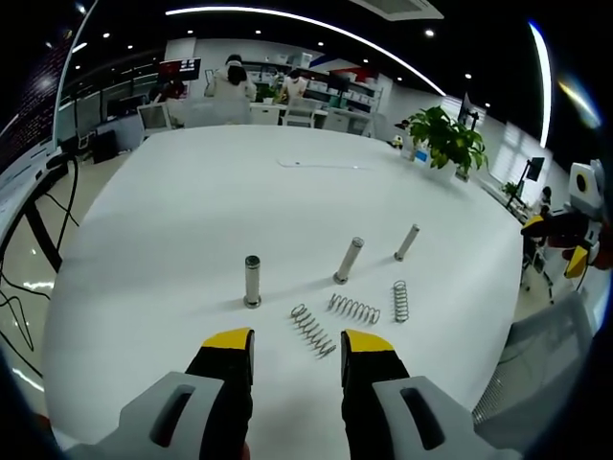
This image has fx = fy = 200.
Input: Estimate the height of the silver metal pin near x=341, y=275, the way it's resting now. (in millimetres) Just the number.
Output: 58
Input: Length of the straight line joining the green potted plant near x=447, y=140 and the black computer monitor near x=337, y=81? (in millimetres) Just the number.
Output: 3872
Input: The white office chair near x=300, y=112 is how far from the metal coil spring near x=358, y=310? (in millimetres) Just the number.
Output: 3087
